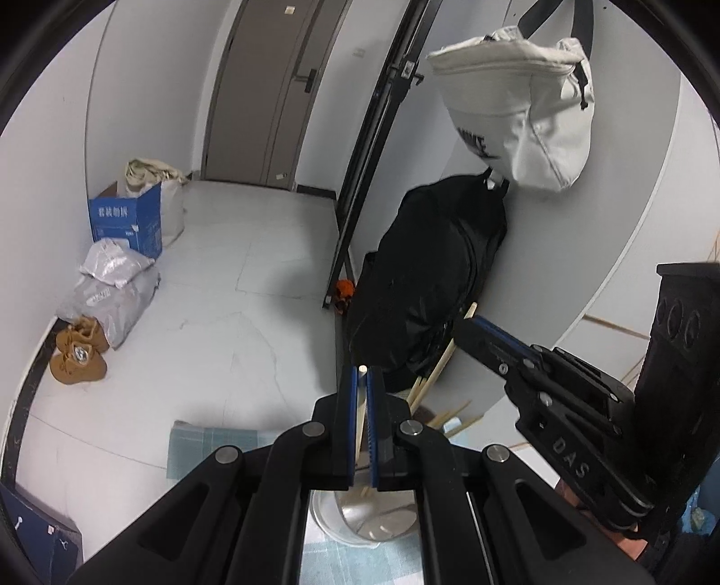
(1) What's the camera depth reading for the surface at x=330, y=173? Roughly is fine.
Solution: Approximately 2.2m.
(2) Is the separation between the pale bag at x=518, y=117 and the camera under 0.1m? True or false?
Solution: False.
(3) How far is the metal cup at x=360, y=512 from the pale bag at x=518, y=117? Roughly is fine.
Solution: Approximately 0.4m.
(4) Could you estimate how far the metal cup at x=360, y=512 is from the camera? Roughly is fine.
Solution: Approximately 0.2m.
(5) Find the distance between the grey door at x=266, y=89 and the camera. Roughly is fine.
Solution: Approximately 1.6m.
